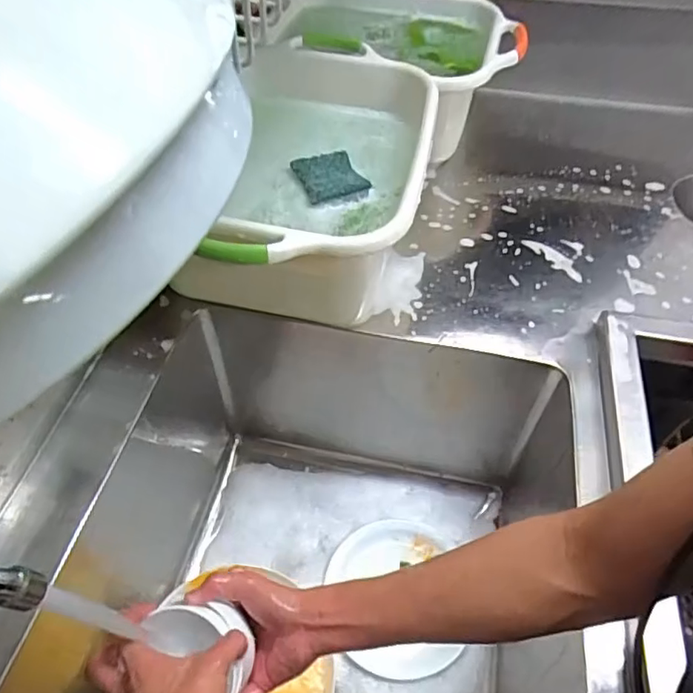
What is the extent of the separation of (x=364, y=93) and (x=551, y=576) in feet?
2.473

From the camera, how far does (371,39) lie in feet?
3.497

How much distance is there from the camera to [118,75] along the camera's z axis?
1.658 feet

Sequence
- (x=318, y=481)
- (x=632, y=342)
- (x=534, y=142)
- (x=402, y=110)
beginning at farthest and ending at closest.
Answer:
(x=534, y=142), (x=318, y=481), (x=402, y=110), (x=632, y=342)

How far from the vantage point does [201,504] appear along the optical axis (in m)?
0.977

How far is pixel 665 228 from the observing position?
91.7 centimetres

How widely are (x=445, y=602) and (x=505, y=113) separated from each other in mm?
992

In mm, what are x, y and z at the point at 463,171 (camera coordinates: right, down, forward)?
(240, -358, 1144)

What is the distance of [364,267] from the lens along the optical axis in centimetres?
74.3

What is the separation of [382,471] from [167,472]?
38.3cm

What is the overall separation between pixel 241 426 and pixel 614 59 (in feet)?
3.244

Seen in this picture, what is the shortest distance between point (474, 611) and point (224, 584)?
0.756ft

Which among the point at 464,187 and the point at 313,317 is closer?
the point at 313,317

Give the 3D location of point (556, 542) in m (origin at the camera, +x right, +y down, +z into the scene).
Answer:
(0.155, 0.144, 0.411)

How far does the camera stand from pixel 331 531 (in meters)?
0.958

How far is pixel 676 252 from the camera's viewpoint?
869 millimetres

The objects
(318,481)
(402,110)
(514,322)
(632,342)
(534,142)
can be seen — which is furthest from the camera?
(534,142)

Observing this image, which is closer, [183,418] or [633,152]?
[183,418]

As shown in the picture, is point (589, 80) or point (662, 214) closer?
point (662, 214)

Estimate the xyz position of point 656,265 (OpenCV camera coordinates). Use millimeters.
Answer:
(471, -123, 848)

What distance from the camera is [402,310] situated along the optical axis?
0.787m

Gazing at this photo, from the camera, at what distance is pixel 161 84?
0.497 meters

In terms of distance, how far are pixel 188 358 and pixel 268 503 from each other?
30.1cm
